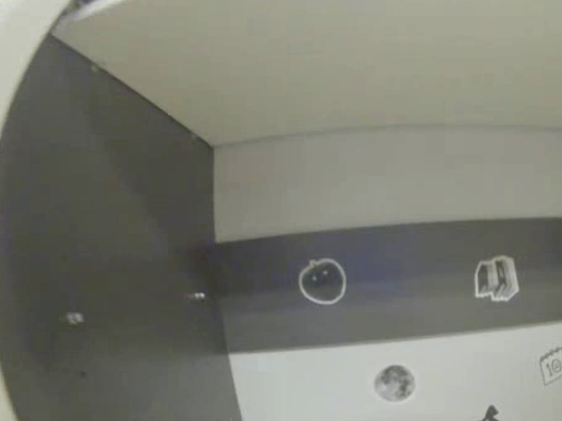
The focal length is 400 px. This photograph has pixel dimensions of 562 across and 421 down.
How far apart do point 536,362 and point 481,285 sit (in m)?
0.114

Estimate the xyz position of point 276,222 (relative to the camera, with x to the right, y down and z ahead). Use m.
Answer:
(-0.005, 0.013, 0.378)

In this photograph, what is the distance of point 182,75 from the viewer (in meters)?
0.260

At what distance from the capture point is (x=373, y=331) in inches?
13.46

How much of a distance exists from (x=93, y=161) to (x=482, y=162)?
0.336m

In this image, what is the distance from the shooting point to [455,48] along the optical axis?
229mm

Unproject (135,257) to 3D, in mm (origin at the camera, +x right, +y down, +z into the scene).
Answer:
(-96, 28, 246)

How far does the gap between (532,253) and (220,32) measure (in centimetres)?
34.9

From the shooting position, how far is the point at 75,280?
0.600 feet

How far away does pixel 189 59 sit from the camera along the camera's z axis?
0.241 metres

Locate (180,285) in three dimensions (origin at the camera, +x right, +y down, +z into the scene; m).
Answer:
(-0.081, 0.062, 0.301)

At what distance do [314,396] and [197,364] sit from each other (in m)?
0.128

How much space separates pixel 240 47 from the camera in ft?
0.770

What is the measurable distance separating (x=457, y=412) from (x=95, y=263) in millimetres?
355

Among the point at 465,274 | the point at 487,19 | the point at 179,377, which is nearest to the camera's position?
the point at 487,19

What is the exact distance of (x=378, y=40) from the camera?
22.8cm

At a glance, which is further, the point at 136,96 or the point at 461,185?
the point at 461,185

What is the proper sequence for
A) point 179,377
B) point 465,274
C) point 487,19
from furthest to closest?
point 465,274 → point 179,377 → point 487,19

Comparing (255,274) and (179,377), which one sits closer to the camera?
(179,377)

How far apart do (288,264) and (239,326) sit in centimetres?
8.3

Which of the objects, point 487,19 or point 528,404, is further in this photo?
point 528,404

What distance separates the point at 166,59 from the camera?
235mm

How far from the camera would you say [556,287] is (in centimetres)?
31.6
